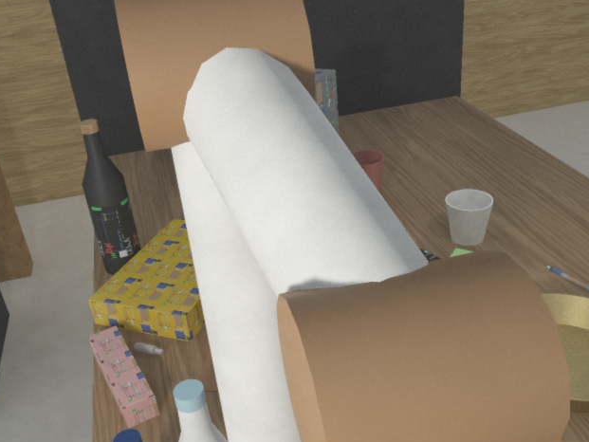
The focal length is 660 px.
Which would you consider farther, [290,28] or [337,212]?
[290,28]

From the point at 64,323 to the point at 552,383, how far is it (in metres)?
2.526

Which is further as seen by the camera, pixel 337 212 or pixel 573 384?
pixel 573 384

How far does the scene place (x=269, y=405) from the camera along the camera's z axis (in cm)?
44.4

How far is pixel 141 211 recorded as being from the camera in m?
1.522

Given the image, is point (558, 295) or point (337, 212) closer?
point (337, 212)

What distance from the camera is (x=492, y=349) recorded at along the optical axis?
0.795ft

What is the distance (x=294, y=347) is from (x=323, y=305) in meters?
0.023

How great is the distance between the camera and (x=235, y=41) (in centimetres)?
34.0

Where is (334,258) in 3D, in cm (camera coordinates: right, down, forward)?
(1.7, 1.6, 27.5)

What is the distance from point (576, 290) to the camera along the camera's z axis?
111.5 centimetres

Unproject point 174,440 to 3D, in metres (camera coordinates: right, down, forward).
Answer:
(-0.164, 0.301, 0.902)

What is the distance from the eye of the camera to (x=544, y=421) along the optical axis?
248mm

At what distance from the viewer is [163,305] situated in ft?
3.569

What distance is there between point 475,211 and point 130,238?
0.655m

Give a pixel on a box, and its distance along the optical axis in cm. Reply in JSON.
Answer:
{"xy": [155, 289], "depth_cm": 113.2}

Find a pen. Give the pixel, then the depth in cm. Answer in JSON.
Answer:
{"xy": [574, 281], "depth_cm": 112.8}

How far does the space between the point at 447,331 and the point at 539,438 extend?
0.196 feet

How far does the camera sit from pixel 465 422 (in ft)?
0.787
